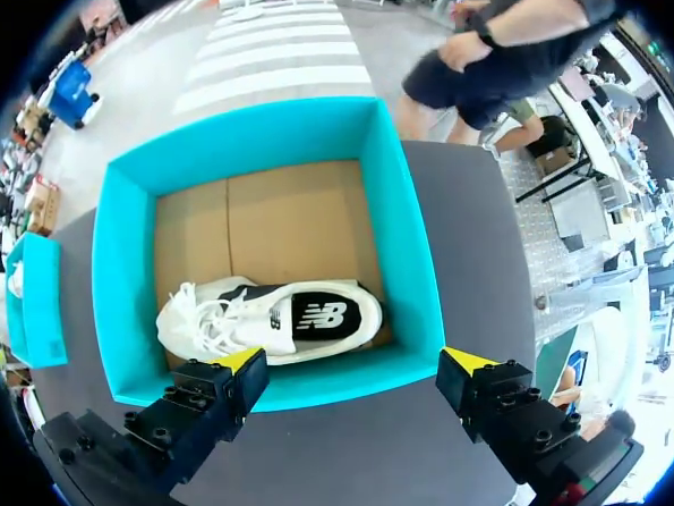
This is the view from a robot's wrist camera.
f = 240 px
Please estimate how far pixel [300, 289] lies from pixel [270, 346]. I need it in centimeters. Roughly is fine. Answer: 6 cm
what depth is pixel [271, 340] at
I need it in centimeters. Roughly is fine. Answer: 21 cm
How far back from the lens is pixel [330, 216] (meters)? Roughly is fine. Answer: 0.34 m
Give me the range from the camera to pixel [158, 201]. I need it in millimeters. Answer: 322 mm
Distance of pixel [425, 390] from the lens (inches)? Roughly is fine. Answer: 12 in
